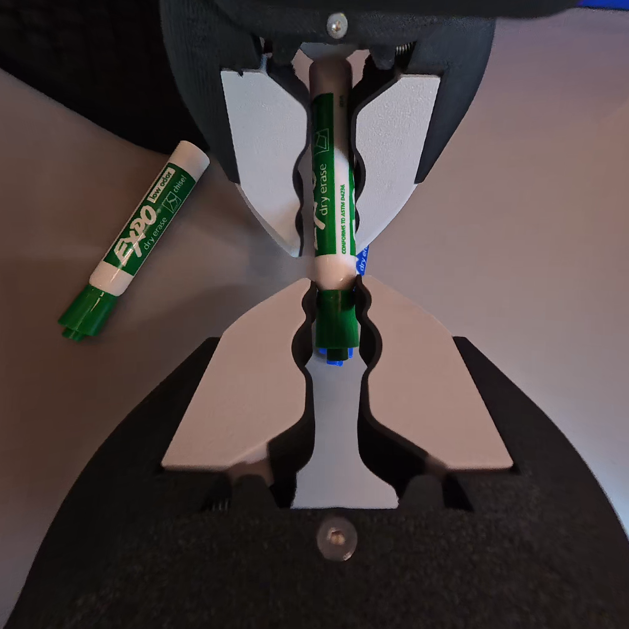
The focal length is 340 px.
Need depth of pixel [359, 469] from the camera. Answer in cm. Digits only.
18.8
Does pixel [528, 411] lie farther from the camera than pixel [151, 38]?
No.
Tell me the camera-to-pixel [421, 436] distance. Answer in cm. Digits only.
6.8
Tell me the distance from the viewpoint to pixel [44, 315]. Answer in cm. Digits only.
19.2
